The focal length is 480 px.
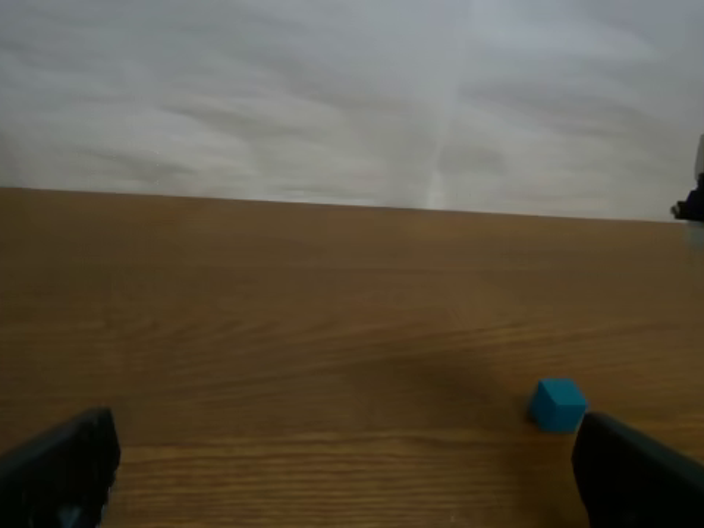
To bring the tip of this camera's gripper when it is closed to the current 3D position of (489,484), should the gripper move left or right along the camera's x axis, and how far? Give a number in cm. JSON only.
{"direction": "right", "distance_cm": 8.8}

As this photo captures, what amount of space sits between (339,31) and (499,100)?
0.226 metres

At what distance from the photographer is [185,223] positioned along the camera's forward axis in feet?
1.788

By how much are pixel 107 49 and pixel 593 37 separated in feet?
1.893

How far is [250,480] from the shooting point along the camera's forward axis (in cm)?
27.8

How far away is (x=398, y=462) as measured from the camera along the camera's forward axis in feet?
1.000

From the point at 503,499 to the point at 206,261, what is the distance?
1.107ft

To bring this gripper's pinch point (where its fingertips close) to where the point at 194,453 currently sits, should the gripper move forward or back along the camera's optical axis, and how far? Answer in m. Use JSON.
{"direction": "forward", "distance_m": 0.192}

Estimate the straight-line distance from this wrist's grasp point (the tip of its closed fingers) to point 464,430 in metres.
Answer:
0.265

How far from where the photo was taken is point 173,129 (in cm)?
56.6

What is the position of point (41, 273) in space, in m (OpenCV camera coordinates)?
(-0.282, 0.009, 0.422)

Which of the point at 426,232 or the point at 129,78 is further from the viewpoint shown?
the point at 426,232

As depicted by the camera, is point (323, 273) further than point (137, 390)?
Yes

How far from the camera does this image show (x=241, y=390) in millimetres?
338

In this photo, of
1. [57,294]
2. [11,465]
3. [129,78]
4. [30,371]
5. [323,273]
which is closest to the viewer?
[11,465]

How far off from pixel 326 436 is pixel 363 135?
410 millimetres

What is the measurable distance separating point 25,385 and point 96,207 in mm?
288

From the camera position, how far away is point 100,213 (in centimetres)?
53.7

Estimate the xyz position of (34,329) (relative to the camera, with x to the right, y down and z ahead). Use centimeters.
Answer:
(-24.6, 5.0, 35.9)

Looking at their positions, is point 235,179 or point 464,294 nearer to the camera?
point 464,294

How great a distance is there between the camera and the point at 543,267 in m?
0.574

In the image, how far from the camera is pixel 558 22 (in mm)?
583

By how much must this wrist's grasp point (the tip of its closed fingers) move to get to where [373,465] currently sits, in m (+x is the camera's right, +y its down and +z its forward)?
(0.016, 0.091, 0.204)

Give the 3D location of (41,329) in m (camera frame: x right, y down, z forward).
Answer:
(-0.241, 0.051, 0.360)

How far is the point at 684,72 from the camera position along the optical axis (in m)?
0.645

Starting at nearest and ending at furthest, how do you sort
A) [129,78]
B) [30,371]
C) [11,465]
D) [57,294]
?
[11,465]
[30,371]
[57,294]
[129,78]

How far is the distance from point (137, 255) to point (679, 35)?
71.3 centimetres
